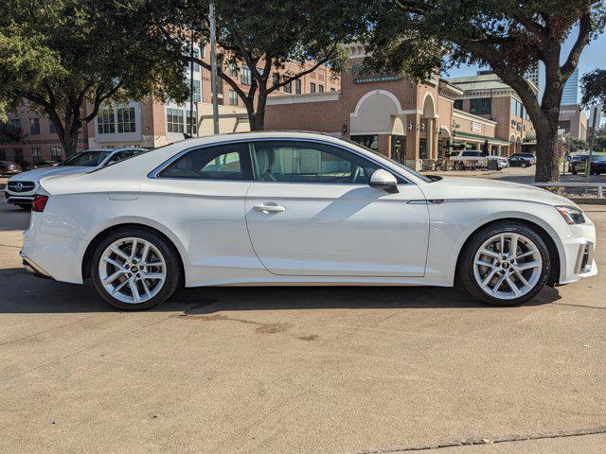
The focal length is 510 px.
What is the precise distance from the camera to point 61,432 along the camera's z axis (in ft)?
9.02

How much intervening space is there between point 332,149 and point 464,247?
150 cm

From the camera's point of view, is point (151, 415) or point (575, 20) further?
point (575, 20)

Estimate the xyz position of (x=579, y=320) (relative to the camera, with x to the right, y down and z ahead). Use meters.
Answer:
(2.35, 0.79, 4.37)

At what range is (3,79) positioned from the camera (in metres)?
19.1

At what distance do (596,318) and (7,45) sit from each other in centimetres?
1969

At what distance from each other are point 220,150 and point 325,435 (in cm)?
299

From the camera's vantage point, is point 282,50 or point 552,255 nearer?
point 552,255

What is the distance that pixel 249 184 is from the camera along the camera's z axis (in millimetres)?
4715

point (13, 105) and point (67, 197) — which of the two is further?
point (13, 105)

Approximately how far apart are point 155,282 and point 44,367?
1.38 m

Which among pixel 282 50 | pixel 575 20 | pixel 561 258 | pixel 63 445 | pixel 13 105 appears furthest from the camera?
pixel 13 105

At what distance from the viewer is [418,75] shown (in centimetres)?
2039

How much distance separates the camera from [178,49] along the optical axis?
19.8 m

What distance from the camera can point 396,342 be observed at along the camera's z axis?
153 inches

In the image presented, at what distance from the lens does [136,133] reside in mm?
52656

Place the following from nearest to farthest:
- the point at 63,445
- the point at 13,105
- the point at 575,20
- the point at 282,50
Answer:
the point at 63,445 < the point at 575,20 < the point at 282,50 < the point at 13,105

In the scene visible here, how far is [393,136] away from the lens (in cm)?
4312

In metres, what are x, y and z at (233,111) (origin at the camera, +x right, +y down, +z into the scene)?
(-7.45, -12.41, 55.00)

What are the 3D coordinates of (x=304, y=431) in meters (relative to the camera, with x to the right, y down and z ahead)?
(0.01, 1.08, 2.72)

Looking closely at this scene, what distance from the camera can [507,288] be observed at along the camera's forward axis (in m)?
4.74

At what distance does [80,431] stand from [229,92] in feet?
198

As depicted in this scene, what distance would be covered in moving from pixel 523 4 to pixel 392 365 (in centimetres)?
1279
